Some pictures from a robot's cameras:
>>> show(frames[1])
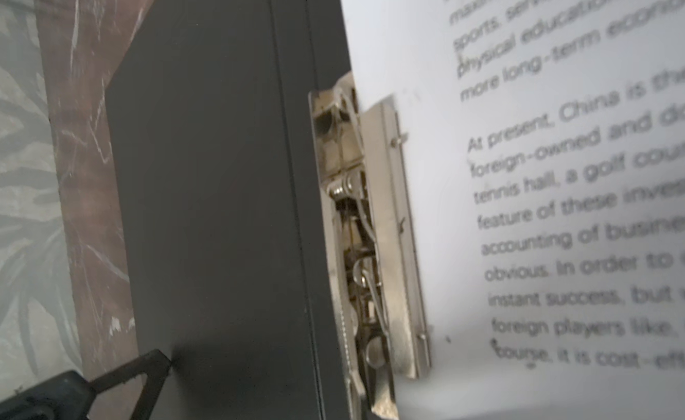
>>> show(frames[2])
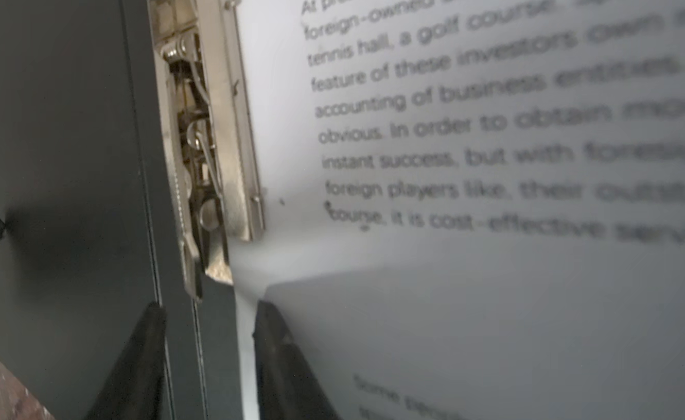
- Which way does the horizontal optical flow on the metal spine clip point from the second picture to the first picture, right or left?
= right
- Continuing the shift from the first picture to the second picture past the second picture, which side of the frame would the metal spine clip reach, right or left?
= left
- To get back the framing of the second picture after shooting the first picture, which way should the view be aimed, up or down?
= down
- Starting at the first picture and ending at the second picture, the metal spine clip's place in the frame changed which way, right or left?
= left
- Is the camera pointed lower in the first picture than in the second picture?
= no
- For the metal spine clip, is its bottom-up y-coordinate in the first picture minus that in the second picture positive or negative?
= negative
